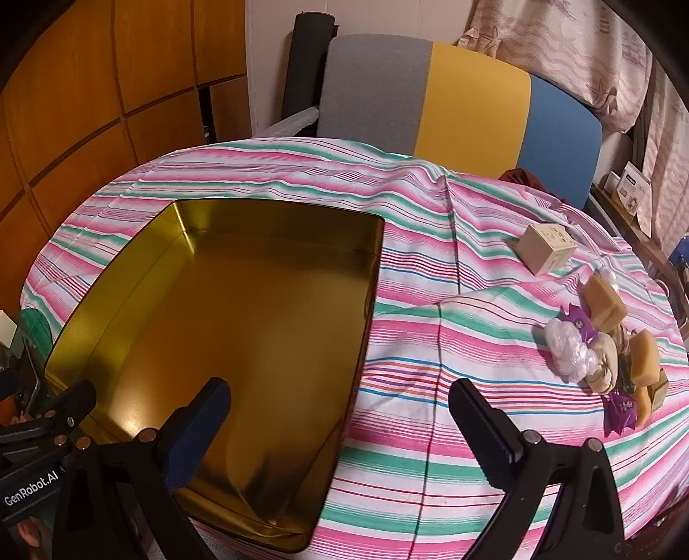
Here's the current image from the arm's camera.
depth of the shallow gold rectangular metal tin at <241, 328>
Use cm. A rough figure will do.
23 centimetres.
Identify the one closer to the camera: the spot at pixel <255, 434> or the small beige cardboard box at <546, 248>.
The spot at pixel <255, 434>.
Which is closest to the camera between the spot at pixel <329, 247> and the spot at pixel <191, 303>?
The spot at pixel <191, 303>.
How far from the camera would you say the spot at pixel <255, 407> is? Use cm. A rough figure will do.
19 centimetres.
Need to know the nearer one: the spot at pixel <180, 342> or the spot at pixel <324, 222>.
The spot at pixel <180, 342>.
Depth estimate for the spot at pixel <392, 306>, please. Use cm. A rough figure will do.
25 centimetres.
